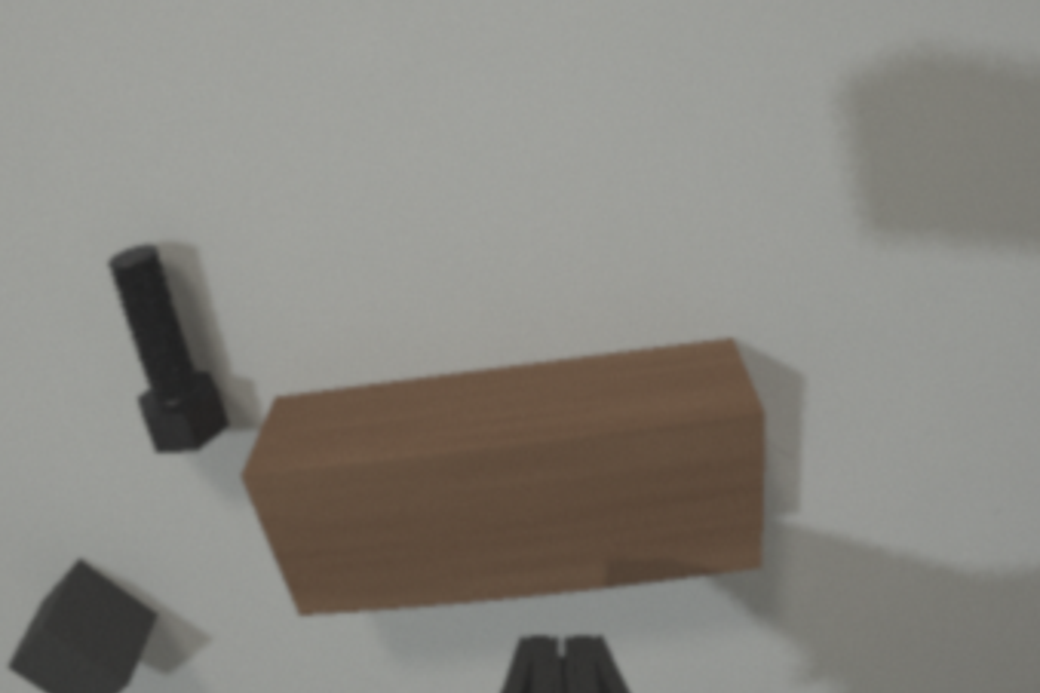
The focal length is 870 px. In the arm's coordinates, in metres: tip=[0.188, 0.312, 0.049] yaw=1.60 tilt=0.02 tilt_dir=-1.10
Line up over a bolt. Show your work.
Bolt: at (161, 348)
Where the gripper would land: (555, 547)
Offset right in the picture ≈ -0.072 m
Offset up in the picture ≈ 0.031 m
Picture right, in the arm's axes = (cos(yaw), sin(yaw)) = (cos(1.60), sin(1.60)) = (-0.029, 1.000)
Picture up, in the arm's axes = (-sin(yaw), cos(yaw)) = (-1.000, -0.029)
Move = offset right × picture right + offset up × picture up = -0.072 × (-0.029, 1.000) + 0.031 × (-1.000, -0.029) = (-0.029, -0.073) m
Goal = tip + move = (0.188, 0.312) + (-0.029, -0.073) = (0.159, 0.239) m
Length of the move = √((-0.029)² + (-0.073)²) = 0.079 m
Lined up already (within 0.02 m)? 0.079 ≥ 0.02, so no
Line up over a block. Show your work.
Block: at (513, 479)
Where the gripper would land: (555, 547)
Offset right in the picture ≈ -0.008 m
Offset up in the picture ≈ 0.015 m
Picture right, in the arm's axes = (cos(yaw), sin(yaw)) = (cos(1.60), sin(1.60)) = (-0.029, 1.000)
Picture up, in the arm's axes = (-sin(yaw), cos(yaw)) = (-1.000, -0.029)
Move = offset right × picture right + offset up × picture up = -0.008 × (-0.029, 1.000) + 0.015 × (-1.000, -0.029) = (-0.015, -0.008) m
Goal = tip + move = (0.188, 0.312) + (-0.015, -0.008) = (0.173, 0.304) m
Length of the move = √((-0.015)² + (-0.008)²) = 0.017 m
Lined up already (within 0.02 m)? 0.017 < 0.02, so yes
